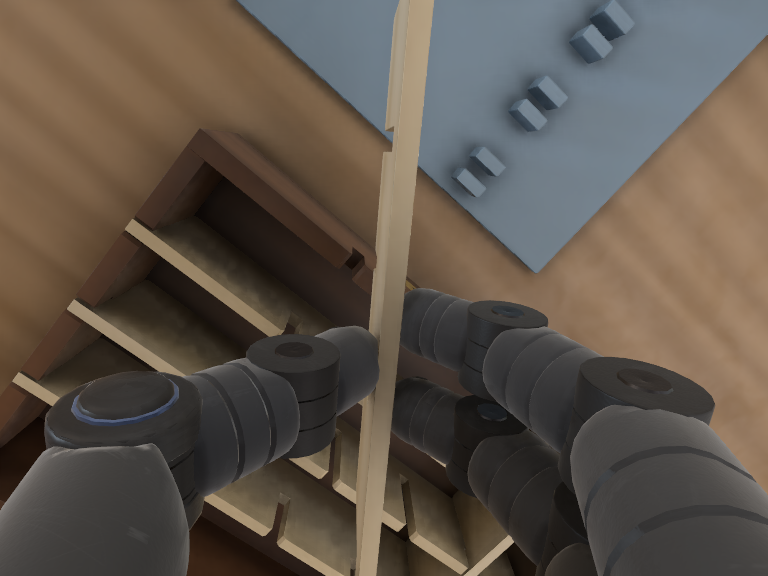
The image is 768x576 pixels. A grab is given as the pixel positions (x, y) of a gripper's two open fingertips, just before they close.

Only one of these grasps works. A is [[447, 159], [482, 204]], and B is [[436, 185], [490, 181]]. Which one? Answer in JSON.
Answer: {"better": "A", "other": "blocked"}

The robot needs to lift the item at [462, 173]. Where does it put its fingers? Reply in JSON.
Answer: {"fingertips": [[439, 149], [491, 213]]}

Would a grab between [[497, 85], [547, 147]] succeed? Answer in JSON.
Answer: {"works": true}

